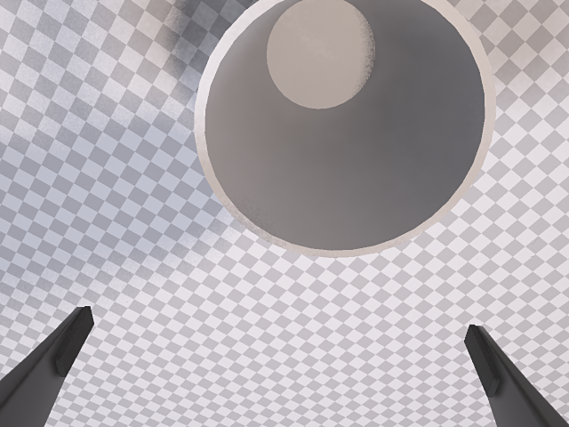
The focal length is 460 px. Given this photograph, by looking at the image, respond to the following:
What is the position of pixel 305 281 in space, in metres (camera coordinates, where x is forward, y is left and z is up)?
(0.303, -0.014, -0.045)

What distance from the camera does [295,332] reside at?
0.326 m

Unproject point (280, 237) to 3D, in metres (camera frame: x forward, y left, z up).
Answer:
(0.149, 0.001, -0.008)

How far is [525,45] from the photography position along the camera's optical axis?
22.6 centimetres

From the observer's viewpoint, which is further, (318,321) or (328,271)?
(318,321)

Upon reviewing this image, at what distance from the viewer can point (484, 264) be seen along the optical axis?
29.4cm

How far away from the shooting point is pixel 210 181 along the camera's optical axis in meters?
0.138

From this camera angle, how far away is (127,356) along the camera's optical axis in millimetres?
341

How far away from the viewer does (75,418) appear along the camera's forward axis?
1.243 feet

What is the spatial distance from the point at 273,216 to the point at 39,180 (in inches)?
7.06

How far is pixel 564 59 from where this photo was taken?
0.229m

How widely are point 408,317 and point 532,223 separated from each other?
0.331 ft

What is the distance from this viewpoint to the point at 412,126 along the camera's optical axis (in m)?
0.175

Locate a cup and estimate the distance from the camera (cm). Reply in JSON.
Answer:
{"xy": [344, 121], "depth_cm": 22.2}

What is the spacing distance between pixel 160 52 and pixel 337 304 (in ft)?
0.632

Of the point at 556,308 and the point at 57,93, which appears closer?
the point at 57,93

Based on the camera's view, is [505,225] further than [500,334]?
No

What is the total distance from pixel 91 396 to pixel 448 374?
281mm
